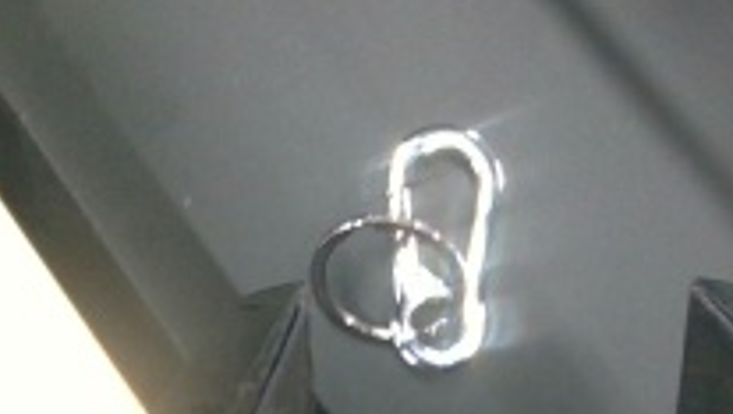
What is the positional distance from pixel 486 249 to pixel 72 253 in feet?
0.266

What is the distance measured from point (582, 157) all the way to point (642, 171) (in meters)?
0.013

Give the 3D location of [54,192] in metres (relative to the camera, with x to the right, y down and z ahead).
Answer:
(-0.063, -0.002, 0.163)

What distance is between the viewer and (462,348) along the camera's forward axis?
6.09 inches

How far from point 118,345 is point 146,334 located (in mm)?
15

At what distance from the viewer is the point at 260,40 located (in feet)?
0.547

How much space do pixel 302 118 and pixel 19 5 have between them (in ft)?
0.213

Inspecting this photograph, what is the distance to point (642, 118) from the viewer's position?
15.8 cm

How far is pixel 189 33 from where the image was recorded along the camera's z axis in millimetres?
169

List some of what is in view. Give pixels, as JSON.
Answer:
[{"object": "ring", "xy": [366, 274]}]

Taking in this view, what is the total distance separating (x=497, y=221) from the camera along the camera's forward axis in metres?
0.158

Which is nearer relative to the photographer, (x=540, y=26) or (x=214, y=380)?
(x=214, y=380)

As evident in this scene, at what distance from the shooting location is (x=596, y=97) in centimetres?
16.0

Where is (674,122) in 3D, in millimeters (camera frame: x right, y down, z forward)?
(64, -18, 158)

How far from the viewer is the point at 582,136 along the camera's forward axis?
0.522ft

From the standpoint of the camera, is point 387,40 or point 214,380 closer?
point 214,380

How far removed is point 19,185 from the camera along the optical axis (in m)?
0.150
